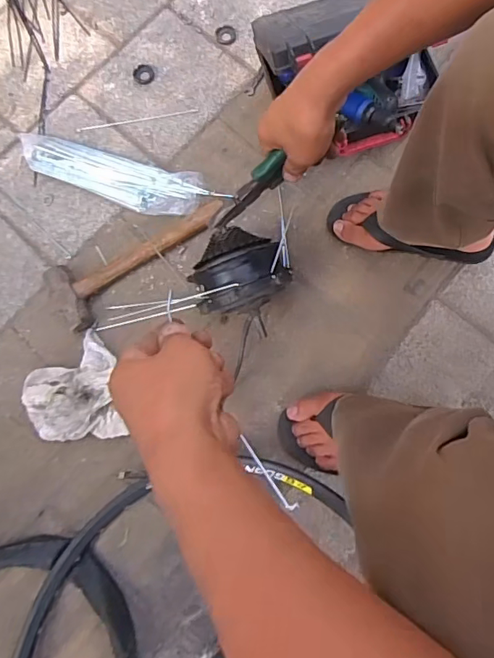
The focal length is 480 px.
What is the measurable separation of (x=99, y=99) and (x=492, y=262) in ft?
2.503

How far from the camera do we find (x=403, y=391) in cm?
76.6

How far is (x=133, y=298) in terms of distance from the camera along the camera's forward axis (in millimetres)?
817

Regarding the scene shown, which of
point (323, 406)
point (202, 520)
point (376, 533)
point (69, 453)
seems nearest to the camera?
point (202, 520)

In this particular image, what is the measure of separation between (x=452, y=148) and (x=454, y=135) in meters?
0.019

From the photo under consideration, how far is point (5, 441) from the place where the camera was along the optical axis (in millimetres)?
835

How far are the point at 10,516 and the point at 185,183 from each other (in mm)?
560

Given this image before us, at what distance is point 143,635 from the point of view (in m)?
0.789

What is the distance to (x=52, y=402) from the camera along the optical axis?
77.7 cm

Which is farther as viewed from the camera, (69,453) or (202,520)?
(69,453)

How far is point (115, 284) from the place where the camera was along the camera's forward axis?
81.6 cm

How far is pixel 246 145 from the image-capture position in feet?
2.661

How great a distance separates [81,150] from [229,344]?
0.422 meters

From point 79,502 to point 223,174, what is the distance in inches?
21.63

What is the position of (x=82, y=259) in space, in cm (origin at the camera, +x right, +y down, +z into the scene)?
(-27.4, -12.9, 83.8)

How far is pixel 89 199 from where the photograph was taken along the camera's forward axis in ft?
2.759

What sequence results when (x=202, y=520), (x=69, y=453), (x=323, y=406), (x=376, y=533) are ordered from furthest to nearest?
(x=69, y=453)
(x=323, y=406)
(x=376, y=533)
(x=202, y=520)

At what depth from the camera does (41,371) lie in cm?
80.3

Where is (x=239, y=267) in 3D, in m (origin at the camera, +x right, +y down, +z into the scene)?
(-0.008, -0.093, 0.668)

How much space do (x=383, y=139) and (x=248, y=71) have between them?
11.59 inches

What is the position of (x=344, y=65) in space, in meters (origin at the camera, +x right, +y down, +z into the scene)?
(0.084, -0.230, 0.369)

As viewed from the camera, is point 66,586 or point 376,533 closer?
point 376,533

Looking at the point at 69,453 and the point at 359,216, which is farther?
the point at 69,453
